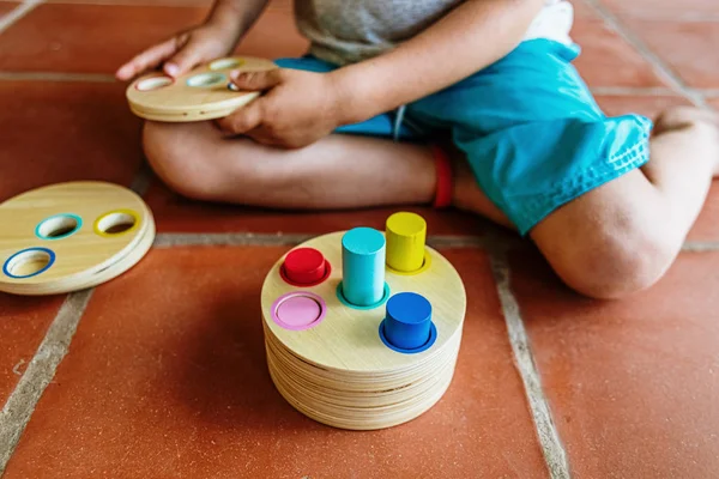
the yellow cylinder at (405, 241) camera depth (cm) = 62.2
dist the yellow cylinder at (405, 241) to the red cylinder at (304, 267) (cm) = 7.1
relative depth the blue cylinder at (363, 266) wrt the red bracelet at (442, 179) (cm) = -20.6
